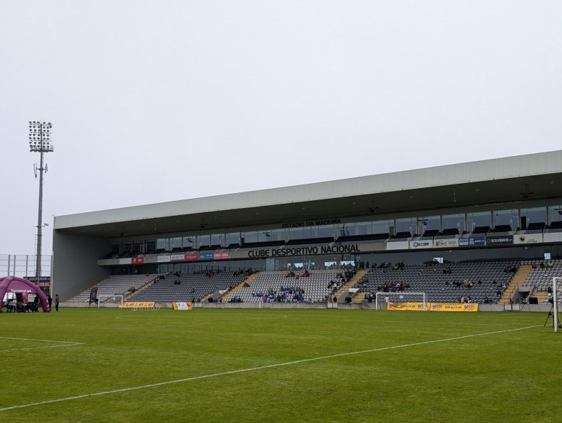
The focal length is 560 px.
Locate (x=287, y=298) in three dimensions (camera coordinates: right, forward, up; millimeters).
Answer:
(688, 55739, -8739)

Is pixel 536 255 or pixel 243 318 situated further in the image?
pixel 536 255

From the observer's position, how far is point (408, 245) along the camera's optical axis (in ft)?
179

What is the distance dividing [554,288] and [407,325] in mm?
6989

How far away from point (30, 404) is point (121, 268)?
73.8 m

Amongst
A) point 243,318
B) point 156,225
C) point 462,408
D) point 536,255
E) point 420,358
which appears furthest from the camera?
point 156,225

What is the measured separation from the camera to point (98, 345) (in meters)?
16.9

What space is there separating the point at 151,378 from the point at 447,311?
1417 inches

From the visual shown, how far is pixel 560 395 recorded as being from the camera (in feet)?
26.1

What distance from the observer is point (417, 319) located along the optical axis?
30.9 meters

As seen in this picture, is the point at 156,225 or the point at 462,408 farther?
the point at 156,225

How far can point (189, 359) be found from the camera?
13070 millimetres

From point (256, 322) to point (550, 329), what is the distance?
1374 centimetres

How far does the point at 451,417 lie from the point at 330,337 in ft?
40.8

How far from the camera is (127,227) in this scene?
69.9 meters

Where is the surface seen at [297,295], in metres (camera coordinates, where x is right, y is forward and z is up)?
(1.68, 55.51, -8.50)

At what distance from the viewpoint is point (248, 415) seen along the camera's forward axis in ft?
23.4

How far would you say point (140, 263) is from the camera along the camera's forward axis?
246 ft

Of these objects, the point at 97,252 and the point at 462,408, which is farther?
the point at 97,252

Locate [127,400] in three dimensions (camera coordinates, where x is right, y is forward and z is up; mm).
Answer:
(-2252, 8309, -2801)

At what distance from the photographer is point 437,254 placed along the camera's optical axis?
5484 centimetres

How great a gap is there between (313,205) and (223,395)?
4611 cm

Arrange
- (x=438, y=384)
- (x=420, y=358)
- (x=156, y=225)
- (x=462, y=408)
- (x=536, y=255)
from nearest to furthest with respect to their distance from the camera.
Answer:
(x=462, y=408)
(x=438, y=384)
(x=420, y=358)
(x=536, y=255)
(x=156, y=225)
